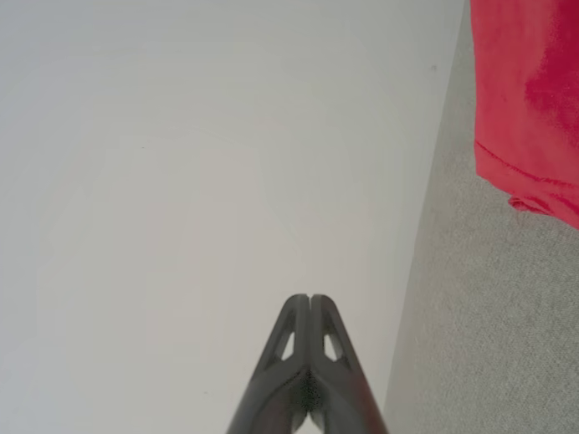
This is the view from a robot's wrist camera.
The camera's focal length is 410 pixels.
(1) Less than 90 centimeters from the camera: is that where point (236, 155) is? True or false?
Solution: true
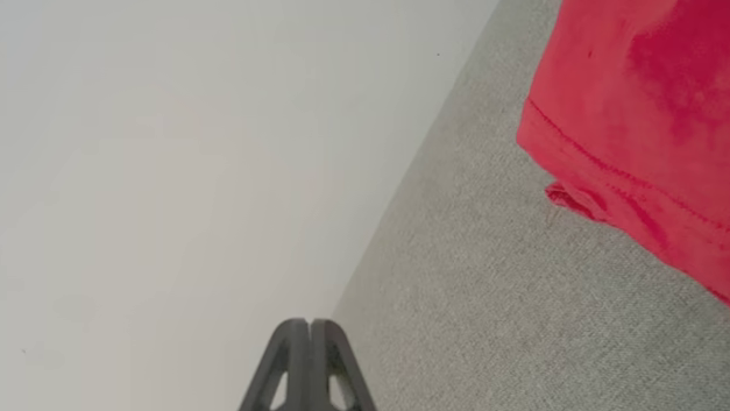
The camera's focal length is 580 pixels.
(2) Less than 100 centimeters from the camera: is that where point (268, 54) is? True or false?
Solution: true
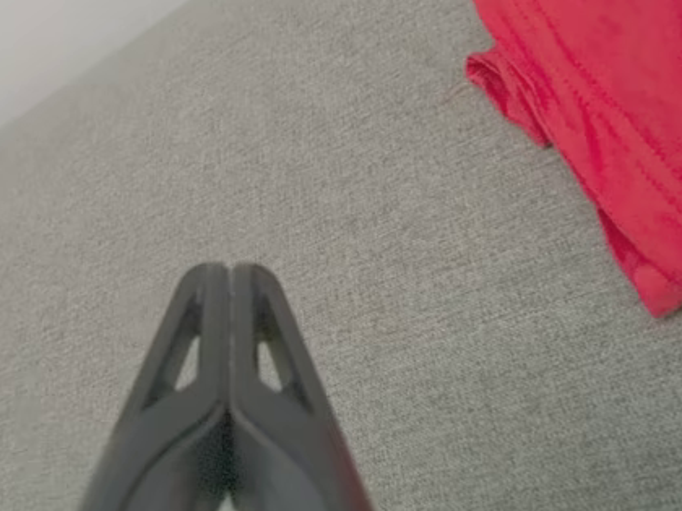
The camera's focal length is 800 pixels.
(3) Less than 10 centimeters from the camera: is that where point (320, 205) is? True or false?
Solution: false
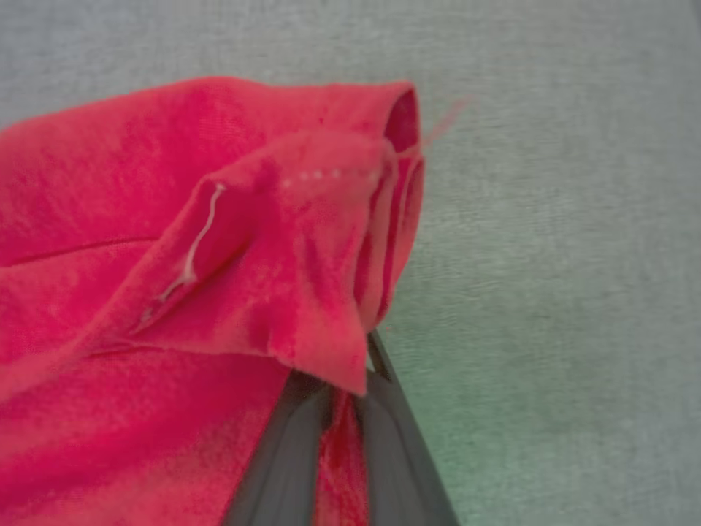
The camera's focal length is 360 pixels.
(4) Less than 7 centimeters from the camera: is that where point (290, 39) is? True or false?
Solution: false
